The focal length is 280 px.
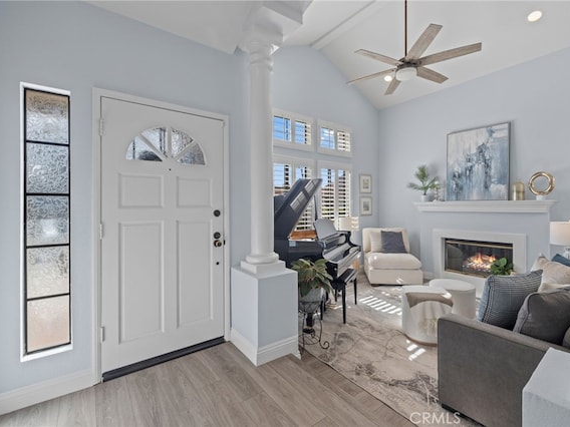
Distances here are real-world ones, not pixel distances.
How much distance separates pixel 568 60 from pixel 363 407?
5055mm

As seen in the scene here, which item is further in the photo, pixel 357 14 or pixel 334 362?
pixel 357 14

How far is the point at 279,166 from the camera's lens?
14.8 feet

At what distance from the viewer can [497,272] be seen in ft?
12.8

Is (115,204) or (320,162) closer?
(115,204)

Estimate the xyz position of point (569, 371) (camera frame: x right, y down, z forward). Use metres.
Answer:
(1.10, 0.61, 1.02)

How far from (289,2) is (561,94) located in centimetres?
399

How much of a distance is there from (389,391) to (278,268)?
1.31m

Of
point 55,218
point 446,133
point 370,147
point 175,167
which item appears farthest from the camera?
point 370,147

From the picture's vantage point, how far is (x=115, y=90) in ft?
7.55

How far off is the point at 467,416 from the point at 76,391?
2719 millimetres

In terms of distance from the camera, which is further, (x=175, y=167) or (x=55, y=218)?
(x=175, y=167)

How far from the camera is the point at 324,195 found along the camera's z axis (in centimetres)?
506

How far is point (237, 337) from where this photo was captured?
2687 millimetres

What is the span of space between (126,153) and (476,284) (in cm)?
516

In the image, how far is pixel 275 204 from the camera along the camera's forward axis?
10.3ft

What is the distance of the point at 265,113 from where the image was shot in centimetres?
263

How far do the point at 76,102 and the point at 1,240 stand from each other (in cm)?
107

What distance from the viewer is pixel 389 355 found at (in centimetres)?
258

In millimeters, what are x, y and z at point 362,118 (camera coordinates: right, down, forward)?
(1629, -1972, 5723)

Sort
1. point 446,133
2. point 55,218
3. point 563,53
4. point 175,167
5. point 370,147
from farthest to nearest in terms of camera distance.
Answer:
point 370,147 → point 446,133 → point 563,53 → point 175,167 → point 55,218

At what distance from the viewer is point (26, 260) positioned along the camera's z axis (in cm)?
205

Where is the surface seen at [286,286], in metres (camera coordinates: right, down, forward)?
(0.02, 0.66, 2.54)
